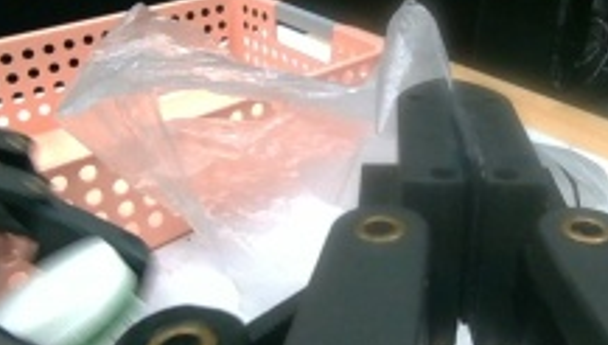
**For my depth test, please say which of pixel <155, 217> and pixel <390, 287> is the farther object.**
pixel <155, 217>

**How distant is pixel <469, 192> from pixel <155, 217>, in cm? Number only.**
31.5

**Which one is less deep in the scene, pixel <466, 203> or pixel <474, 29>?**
pixel <466, 203>

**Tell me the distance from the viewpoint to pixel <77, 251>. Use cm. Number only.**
19.8

